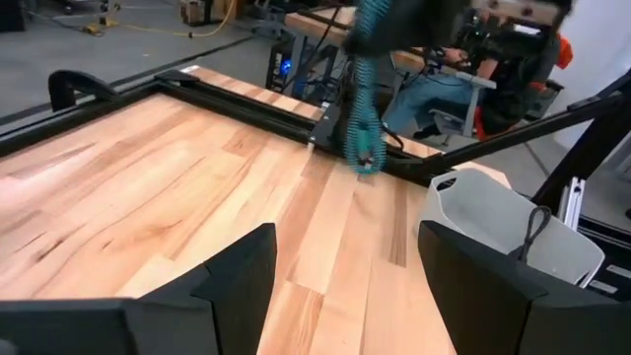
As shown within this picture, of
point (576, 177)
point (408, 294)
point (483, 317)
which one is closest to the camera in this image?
point (483, 317)

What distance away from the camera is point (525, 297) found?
59 millimetres

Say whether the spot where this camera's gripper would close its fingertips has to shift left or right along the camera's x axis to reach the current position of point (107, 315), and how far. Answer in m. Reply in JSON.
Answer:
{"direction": "left", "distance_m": 0.034}

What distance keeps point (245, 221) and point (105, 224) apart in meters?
0.146

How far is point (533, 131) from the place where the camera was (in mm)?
488

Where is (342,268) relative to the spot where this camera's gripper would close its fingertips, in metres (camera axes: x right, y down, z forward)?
(0.018, 0.083, 0.260)

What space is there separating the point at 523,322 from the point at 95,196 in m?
0.415

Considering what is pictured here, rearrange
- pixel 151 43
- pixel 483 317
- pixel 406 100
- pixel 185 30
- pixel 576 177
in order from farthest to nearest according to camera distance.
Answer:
pixel 185 30, pixel 151 43, pixel 406 100, pixel 576 177, pixel 483 317

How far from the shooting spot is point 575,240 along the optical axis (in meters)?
0.409

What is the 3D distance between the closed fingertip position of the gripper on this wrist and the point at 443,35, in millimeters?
168

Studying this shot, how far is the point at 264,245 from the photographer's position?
0.086m

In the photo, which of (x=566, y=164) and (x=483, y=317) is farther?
(x=566, y=164)

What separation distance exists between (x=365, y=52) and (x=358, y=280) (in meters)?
0.255

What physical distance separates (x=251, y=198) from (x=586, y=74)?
4070mm

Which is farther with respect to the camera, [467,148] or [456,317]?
[467,148]

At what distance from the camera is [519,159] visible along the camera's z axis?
307.4 centimetres

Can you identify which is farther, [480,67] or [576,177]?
[480,67]

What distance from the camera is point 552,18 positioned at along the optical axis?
0.634 feet

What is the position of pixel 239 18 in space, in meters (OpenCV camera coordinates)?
(-1.089, -2.220, 4.337)

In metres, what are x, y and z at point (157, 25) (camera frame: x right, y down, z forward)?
(-1.856, -1.788, 3.635)

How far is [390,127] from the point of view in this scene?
7.696ft

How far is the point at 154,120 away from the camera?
0.515 metres

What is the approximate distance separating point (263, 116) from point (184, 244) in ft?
1.055

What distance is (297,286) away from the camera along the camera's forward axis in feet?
1.092

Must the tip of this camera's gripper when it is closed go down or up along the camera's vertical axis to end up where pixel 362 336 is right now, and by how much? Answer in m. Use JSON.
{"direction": "down", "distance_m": 0.132}

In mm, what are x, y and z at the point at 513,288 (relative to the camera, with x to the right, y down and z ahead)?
(38, 21, 62)

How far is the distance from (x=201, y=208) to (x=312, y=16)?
1.747 meters
